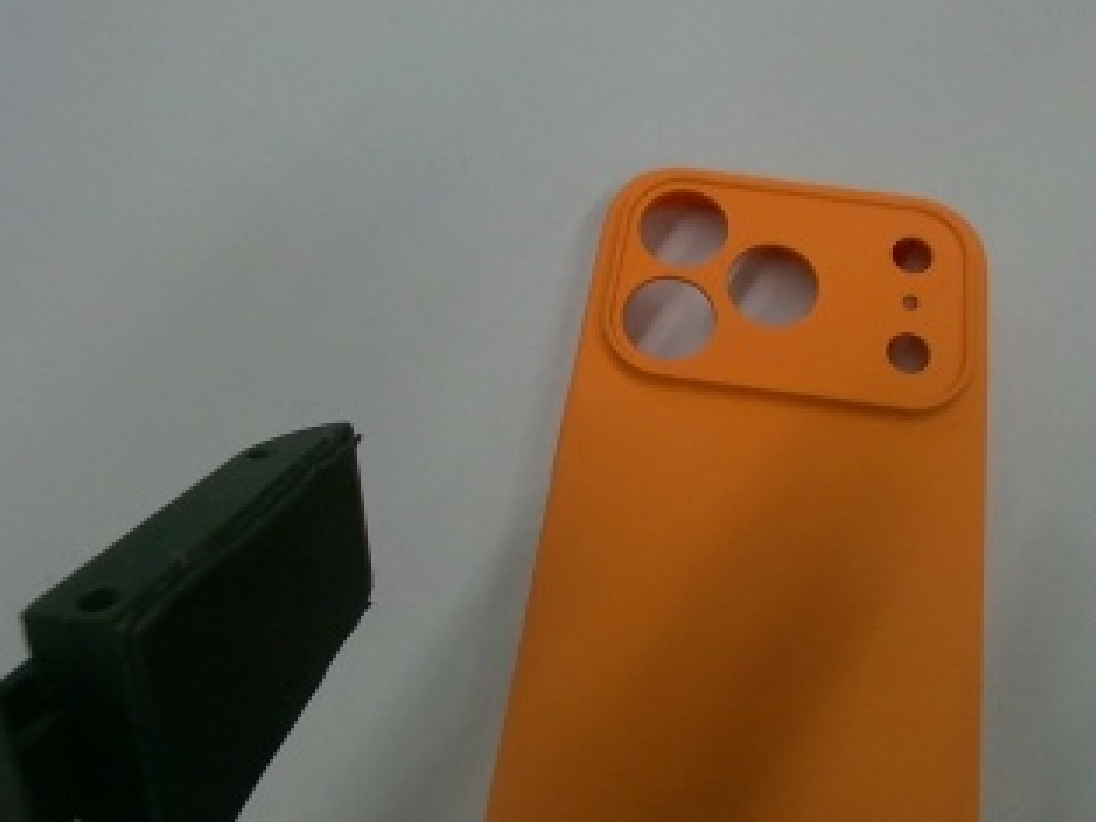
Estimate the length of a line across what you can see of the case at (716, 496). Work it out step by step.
Real size ≈ 7.4 cm
Endpoints: (553, 494), (987, 501)
Size in the image = √((987 − 553)² + (501 − 494)²) = 434 px
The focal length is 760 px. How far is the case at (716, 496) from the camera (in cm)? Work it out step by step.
Distance from the camera = focal length × real size / size in the image = 760 × 7.4 / 434 = 13.0 cm
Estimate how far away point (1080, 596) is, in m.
0.134
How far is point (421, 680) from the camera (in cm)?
13.0
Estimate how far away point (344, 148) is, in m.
0.166
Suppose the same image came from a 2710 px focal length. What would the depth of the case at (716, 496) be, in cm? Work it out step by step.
Distance from the camera = focal length × real size / size in the image = 2710 × 7.4 / 434 = 46.2 cm
